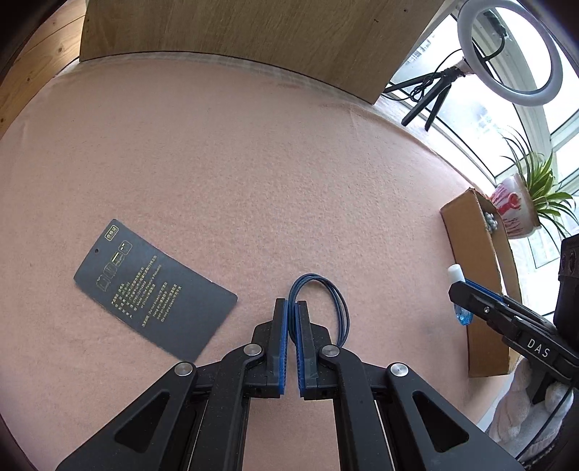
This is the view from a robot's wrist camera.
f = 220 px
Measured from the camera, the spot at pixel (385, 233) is 19.3 centimetres away.
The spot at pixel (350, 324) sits 14.6 centimetres from the camera.
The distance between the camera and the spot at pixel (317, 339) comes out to 8.7 centimetres.
